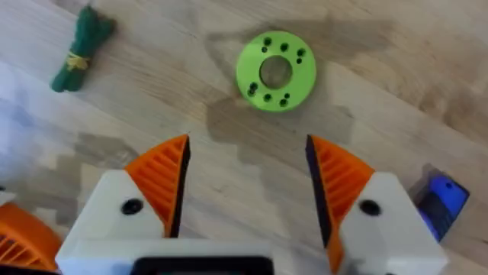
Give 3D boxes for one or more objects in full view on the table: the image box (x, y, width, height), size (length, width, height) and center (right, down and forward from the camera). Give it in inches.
green plastic ring: [236, 31, 80, 81]; [3.4, 3.4, 0.8]; [1.4, -2.9, 12.5] in
green string bundle: [51, 5, 64, 87]; [3.9, 1.3, 1.1]; [-7.1, -3.7, 12.5] in

